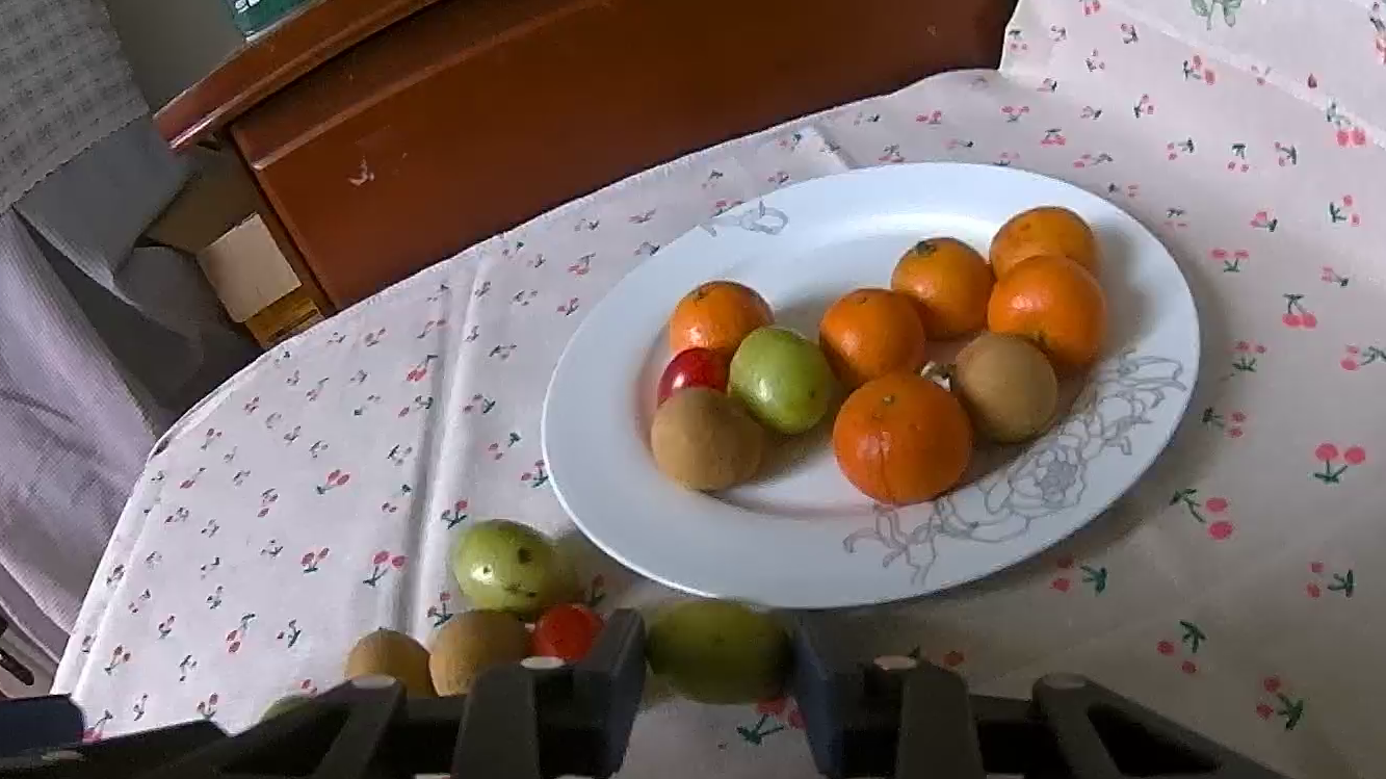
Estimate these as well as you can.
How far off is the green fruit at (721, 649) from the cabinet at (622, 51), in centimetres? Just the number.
32.7
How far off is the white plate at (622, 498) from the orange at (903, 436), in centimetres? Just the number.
7.9
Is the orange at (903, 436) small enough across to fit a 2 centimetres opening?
No
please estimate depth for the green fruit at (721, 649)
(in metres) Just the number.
0.134
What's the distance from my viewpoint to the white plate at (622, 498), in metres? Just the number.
0.211
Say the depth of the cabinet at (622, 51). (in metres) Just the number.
0.355
